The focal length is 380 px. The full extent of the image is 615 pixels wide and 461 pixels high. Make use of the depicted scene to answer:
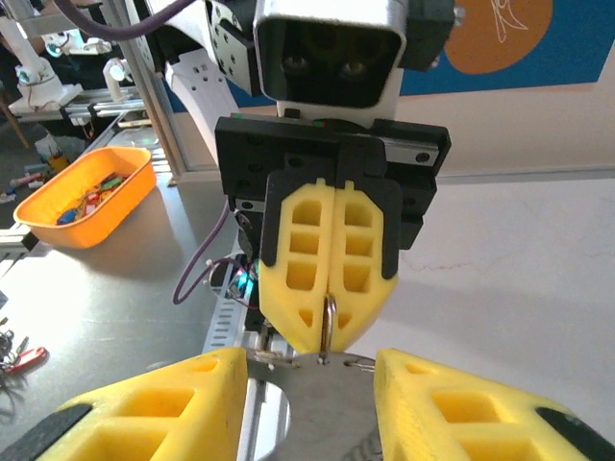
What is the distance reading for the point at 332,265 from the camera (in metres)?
0.14

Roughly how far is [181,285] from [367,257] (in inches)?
17.07

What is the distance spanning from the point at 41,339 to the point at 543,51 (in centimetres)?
88.9

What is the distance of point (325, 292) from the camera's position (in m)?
0.13

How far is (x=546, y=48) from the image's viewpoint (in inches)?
24.19

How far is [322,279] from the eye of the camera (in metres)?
0.13

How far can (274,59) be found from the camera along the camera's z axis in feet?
0.38

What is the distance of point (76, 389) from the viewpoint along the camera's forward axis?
0.46 m

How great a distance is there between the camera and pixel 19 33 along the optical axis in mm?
1033

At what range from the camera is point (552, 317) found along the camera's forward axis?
466mm

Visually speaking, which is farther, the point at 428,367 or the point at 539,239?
the point at 539,239

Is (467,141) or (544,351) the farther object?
(467,141)

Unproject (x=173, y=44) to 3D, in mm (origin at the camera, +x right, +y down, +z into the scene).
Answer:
(-152, -214, 432)

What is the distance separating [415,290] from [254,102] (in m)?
0.44

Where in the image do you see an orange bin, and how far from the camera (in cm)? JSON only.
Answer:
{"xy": [91, 197], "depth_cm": 75.3}

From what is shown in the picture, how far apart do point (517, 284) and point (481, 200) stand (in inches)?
7.39

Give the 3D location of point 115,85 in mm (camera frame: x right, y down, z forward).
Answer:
(-560, -427, 1105)

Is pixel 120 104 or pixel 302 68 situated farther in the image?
pixel 120 104
